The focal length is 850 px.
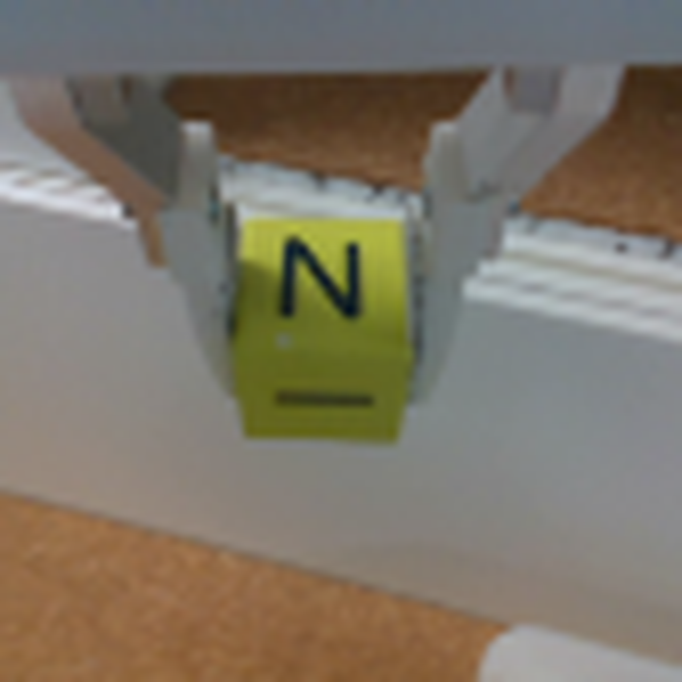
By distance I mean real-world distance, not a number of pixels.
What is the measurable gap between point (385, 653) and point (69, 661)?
0.602 ft

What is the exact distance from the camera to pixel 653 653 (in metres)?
0.49

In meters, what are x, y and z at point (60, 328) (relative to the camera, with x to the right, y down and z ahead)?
(-0.145, -0.007, 0.433)

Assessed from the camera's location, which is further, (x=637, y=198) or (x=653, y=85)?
(x=653, y=85)

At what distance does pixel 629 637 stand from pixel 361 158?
30.9 centimetres

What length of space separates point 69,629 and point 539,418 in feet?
1.03

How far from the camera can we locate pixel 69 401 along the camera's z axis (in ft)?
1.56

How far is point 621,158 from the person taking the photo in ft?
1.32

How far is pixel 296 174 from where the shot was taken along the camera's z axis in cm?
39.3

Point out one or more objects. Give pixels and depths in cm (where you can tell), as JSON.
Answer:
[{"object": "white panel", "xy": [491, 450], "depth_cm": 40.7}, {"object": "yellow block", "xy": [328, 328]}]

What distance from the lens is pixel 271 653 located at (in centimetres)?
50.4

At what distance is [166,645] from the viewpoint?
507mm

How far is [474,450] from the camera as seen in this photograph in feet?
1.34

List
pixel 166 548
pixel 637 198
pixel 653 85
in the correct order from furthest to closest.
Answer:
pixel 166 548 → pixel 653 85 → pixel 637 198

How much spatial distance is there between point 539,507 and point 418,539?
0.08 m

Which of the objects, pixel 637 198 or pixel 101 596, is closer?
pixel 637 198

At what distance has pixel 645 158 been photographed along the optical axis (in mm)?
402

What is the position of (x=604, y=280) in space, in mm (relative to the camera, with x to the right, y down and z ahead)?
(106, -26, 355)
